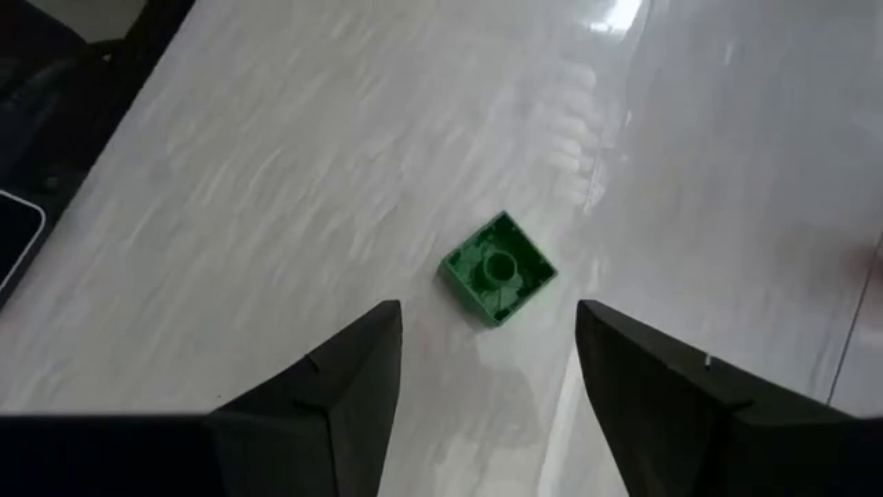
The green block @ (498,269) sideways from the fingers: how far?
About 1.1 cm to the right.
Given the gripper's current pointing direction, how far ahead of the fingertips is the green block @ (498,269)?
6.4 cm ahead.
